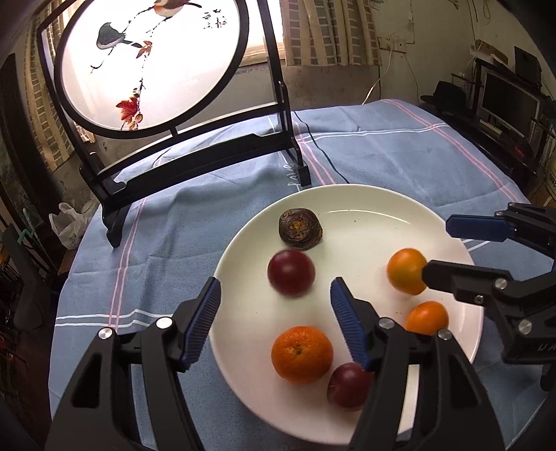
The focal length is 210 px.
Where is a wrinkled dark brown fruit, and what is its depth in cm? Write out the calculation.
Pixel: (300, 228)
Edges: (278, 229), (322, 229)
Size in the image = 322 - 278 = 44 px
True size ~ 4.5 cm
Depth = focal length * true size / size in the image = 210 * 4.5 / 44 = 21.5 cm
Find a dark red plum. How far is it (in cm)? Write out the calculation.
Pixel: (291, 272)
Edges: (267, 273), (315, 273)
Size in the image = 315 - 267 = 48 px
True size ~ 4.2 cm
Depth = focal length * true size / size in the image = 210 * 4.2 / 48 = 18.4 cm
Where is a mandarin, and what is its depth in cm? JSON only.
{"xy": [301, 354], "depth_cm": 12.3}
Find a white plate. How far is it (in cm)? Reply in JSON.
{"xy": [364, 208], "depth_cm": 23.4}
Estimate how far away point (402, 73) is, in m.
0.761
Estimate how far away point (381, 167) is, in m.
0.309
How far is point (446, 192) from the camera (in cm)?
25.1
